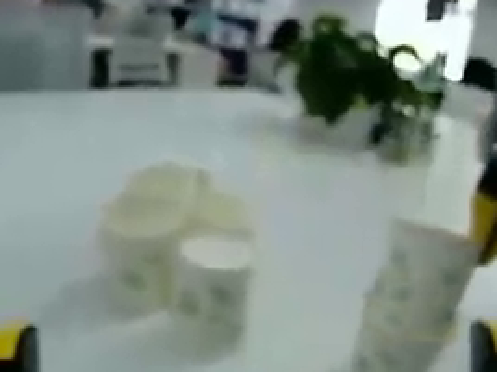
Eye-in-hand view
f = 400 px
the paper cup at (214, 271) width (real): 5.2 cm
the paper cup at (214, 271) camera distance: 25.6 cm
